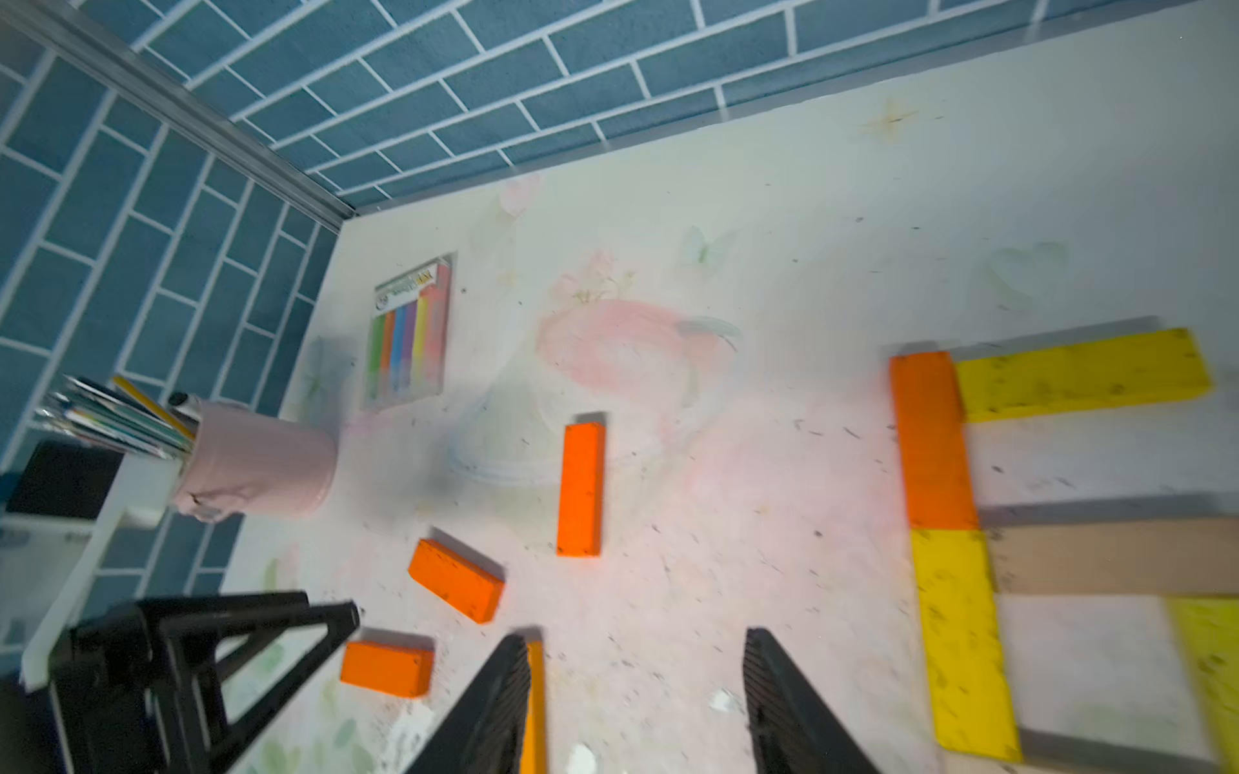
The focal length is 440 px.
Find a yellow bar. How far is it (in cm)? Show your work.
Position in the image: (1138, 369)
Edges: (1078, 344), (1088, 410)
Size in pixels = sqrt((1088 - 1078)^2 + (410 - 344)^2) = 67 px
True size: about 3.1 cm
Distance = focal length * true size / size in pixels = 440 * 3.1 / 67 = 20.4 cm
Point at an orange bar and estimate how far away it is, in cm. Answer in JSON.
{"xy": [936, 479], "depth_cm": 22.7}
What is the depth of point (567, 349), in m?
0.38
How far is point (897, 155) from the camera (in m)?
0.30
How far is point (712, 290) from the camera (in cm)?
33.3
